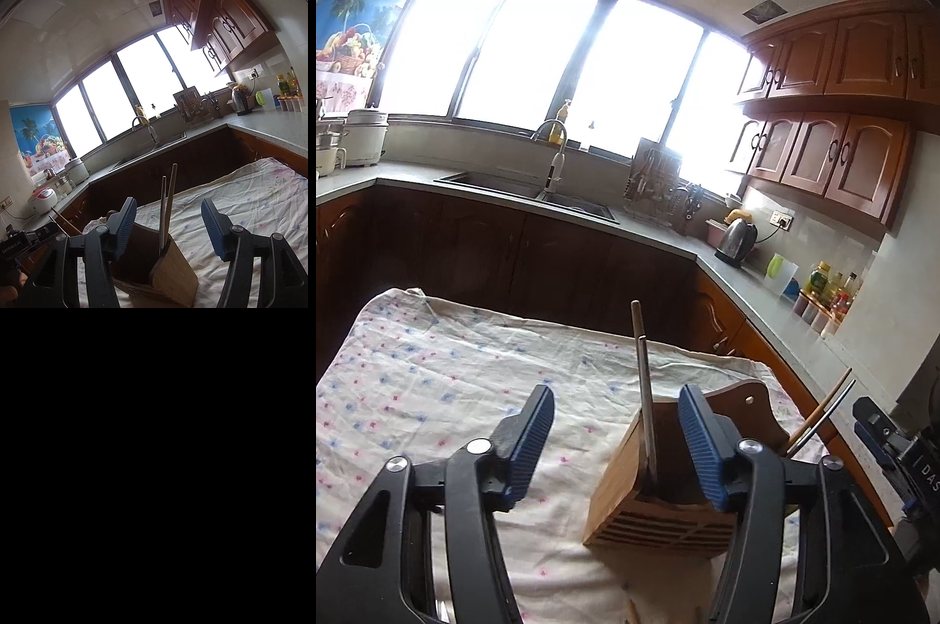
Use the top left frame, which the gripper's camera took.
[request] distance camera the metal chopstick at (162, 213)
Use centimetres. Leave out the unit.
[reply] 14.0
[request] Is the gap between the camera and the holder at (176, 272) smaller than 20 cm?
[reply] Yes.
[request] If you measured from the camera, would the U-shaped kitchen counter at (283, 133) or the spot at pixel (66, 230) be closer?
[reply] U-shaped kitchen counter at (283, 133)
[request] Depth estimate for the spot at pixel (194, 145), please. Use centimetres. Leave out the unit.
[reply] 112.1
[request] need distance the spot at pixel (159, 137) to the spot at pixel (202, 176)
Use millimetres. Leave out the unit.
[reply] 745
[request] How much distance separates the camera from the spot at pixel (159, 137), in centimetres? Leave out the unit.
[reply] 170.9
